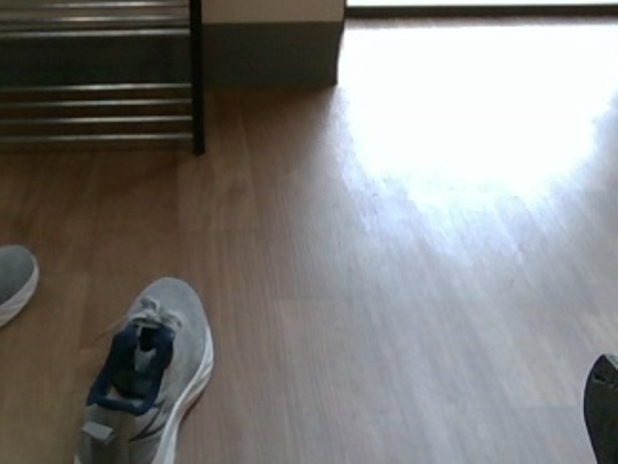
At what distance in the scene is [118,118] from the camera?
117.2 cm

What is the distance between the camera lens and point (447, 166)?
1170 millimetres

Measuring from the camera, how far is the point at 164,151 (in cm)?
114.7

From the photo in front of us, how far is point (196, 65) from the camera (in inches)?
44.77

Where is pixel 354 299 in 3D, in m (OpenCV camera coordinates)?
(0.050, 0.077, 0.892)

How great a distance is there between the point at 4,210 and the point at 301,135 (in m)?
0.48

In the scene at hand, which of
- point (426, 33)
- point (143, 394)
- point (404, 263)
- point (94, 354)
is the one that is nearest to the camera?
point (143, 394)

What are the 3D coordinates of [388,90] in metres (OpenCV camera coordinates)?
(0.140, -0.256, 1.381)

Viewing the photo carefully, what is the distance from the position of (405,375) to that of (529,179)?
473mm

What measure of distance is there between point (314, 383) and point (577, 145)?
2.274 feet

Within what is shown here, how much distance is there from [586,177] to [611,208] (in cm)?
8.3

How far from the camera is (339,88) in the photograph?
1376 millimetres

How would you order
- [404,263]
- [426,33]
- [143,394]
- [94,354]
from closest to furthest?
1. [143,394]
2. [94,354]
3. [404,263]
4. [426,33]

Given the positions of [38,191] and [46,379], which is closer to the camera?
[46,379]

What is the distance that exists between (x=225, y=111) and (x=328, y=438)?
2.273 ft

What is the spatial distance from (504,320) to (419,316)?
0.312 ft

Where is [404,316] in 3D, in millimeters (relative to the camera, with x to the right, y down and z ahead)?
(104, 94, 875)

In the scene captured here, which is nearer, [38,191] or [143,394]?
[143,394]

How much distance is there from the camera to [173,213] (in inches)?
39.49

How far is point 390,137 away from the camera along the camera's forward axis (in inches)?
48.58

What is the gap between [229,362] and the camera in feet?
2.61

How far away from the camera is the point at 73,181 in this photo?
105.3 cm

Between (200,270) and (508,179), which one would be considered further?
(508,179)
